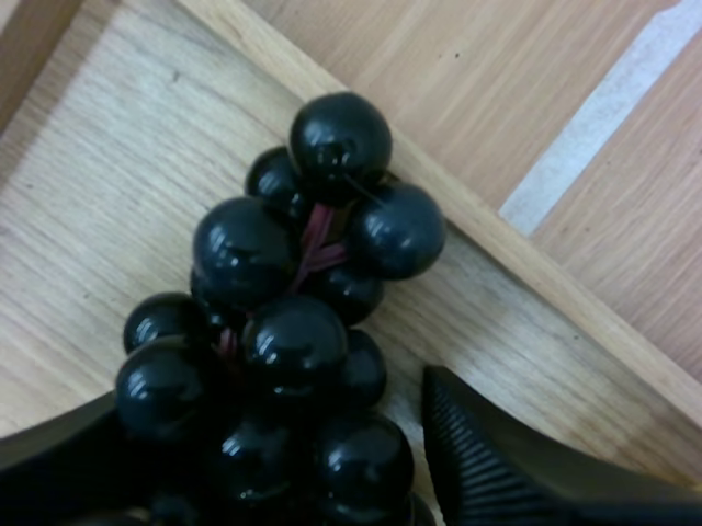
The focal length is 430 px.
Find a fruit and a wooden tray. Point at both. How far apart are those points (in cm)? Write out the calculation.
Fruit: at (340, 134), depth ≈ 7.5 cm
Wooden tray: at (147, 115), depth ≈ 10.7 cm
Difference in the image plane ≈ 5.2 cm
Depth difference = 10.7 − 7.5 = 3.2 cm
Straight-line distance = √(difference in the image plane² + depth difference²) = √(5.2² + 3.2²) = 6.1 cm
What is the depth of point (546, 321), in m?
0.12
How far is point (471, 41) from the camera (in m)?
0.11
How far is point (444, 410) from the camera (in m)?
0.09
